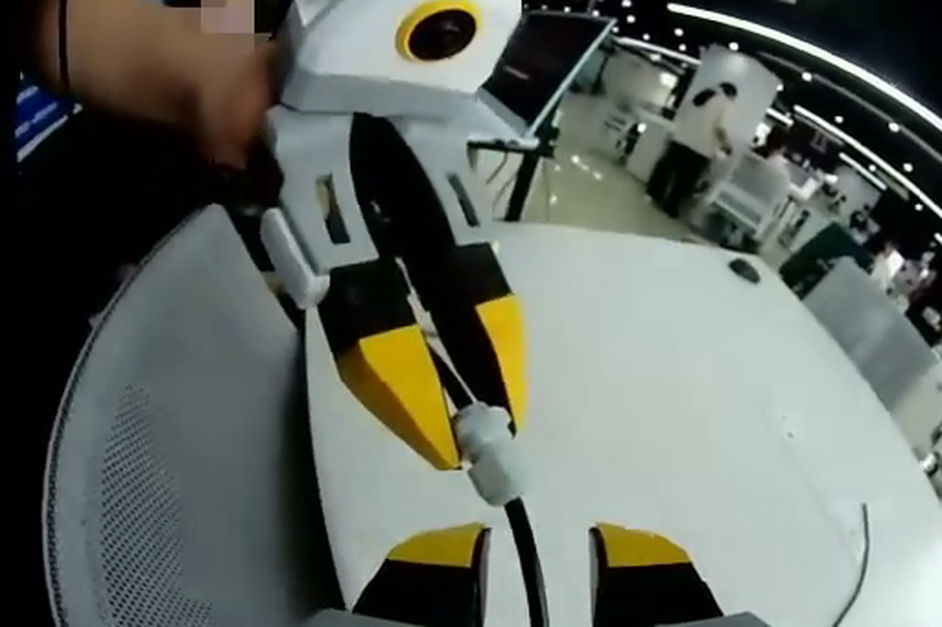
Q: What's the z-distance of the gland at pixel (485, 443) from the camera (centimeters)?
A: 11.4
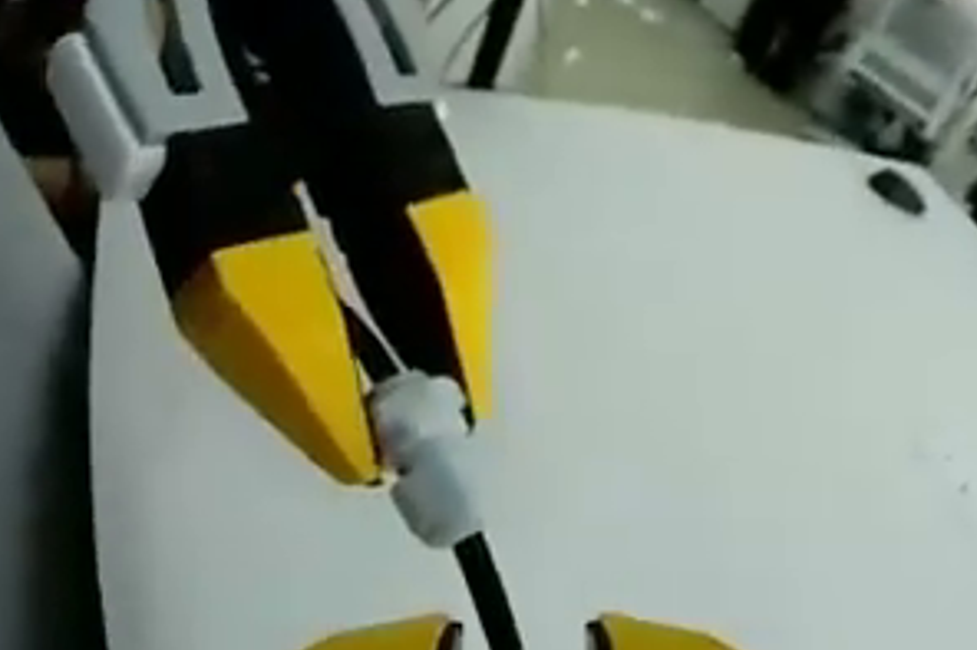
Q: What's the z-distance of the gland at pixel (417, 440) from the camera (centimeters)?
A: 11.6
